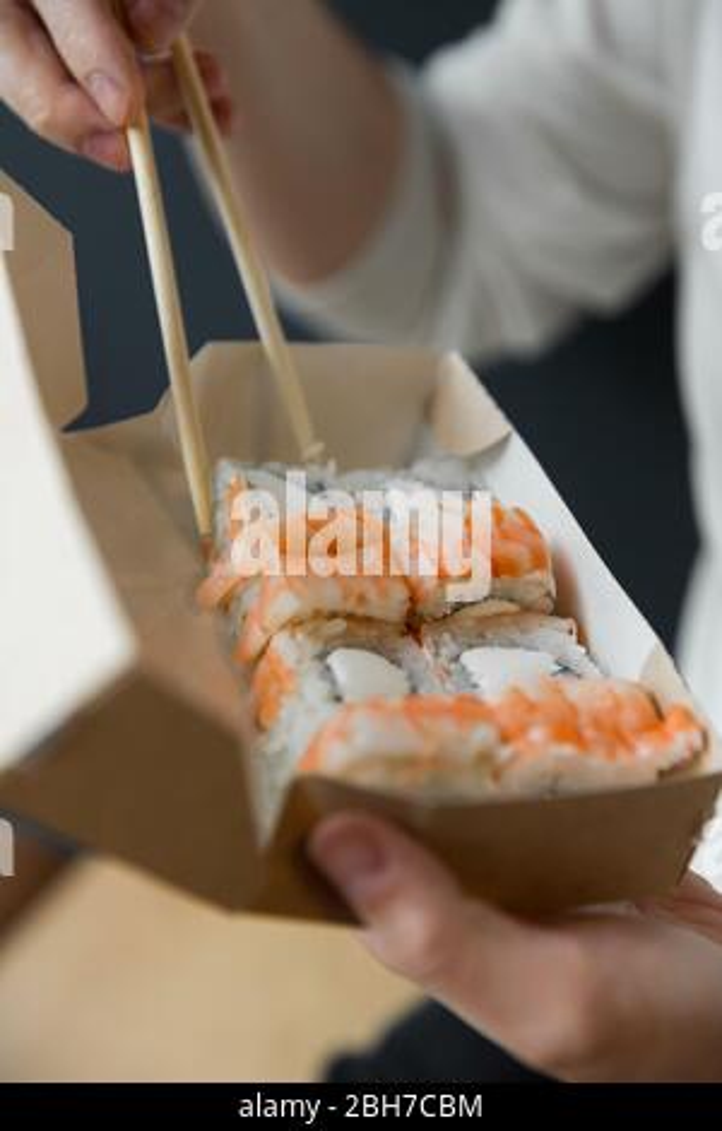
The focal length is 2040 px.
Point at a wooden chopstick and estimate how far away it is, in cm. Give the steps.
Location: (246, 249)
Edge pixels: (179, 42), (309, 460)
Size in the image = sqrt((309 - 179)**2 + (460 - 42)**2) = 438 px
Physical size ~ 11.8 cm
Distance from the camera = focal length * physical size / size in the image = 2040 * 11.8 / 438 = 55.0 cm
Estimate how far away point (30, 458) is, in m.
0.441
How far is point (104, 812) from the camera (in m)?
0.416
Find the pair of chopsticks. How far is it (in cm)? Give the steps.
Location: (172, 287)
Edge pixels: (176, 42), (210, 533)
Size in the image = sqrt((210 - 176)**2 + (533 - 42)**2) = 492 px
Physical size ~ 13.2 cm
Distance from the camera = focal length * physical size / size in the image = 2040 * 13.2 / 492 = 54.7 cm
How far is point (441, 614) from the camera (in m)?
0.504
